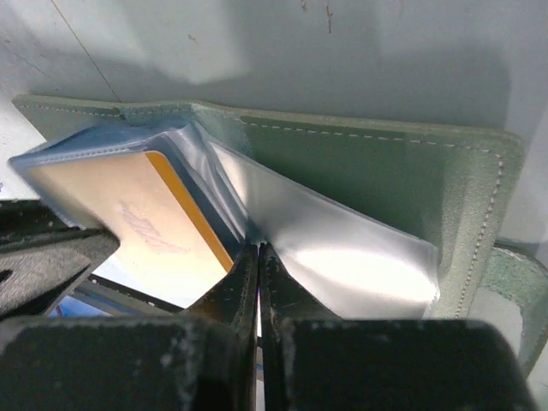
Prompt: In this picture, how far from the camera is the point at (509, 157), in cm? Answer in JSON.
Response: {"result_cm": 7.4}

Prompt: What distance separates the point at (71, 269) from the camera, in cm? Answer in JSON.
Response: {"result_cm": 13.4}

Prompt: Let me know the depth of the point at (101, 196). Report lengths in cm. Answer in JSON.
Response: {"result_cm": 12.2}

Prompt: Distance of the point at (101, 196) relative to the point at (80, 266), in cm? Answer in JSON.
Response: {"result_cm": 3.3}

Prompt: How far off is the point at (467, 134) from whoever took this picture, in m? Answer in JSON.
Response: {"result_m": 0.074}

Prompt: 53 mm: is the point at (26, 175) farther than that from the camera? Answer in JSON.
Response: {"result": true}

